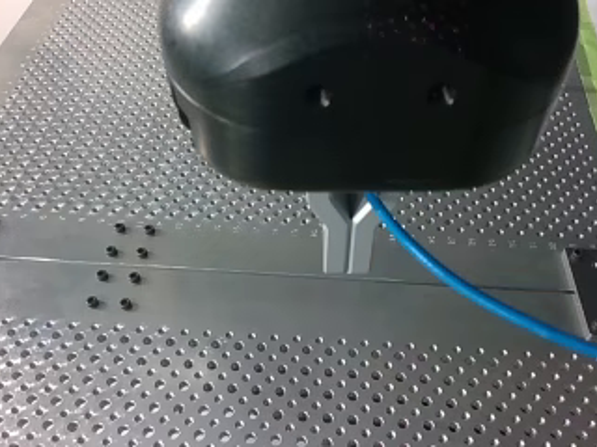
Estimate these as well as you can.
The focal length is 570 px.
From this vantage point, how far off is the surface at (x=583, y=62)? (in millimeters) A rough figure will do. Answer in a sentence.

The distance between the camera and the surface at (x=583, y=62) comes out to 783 mm.

How far away does the surface at (x=84, y=174) sit from the point where this was shot? (in millimeters) A rough figure will do. Use a full sentence.

The surface at (x=84, y=174) lies at roughly 632 mm from the camera.

Guess how far the surface at (x=472, y=354) is from the lens. (in millimeters) A rough figure will do. Use a full sentence.

In camera coordinates, the surface at (x=472, y=354) has a depth of 487 mm.

Which would the camera see as farther away: the surface at (x=299, y=315) or the surface at (x=30, y=153)? Use a full sentence.

Of the surface at (x=299, y=315) and the surface at (x=30, y=153), the one farther from the camera is the surface at (x=30, y=153).

Along the viewing direction, how far away is the surface at (x=431, y=326)? (in millimeters) A rough figure will do. Use a full sentence.

The range from the camera to the surface at (x=431, y=326) is 506 mm.

What's the distance between the surface at (x=30, y=153) and the surface at (x=583, y=62)? (in millimeters) A rough figure will do. Use a full sentence.

A string stretched from the surface at (x=30, y=153) to the surface at (x=583, y=62) would measure 720 mm.

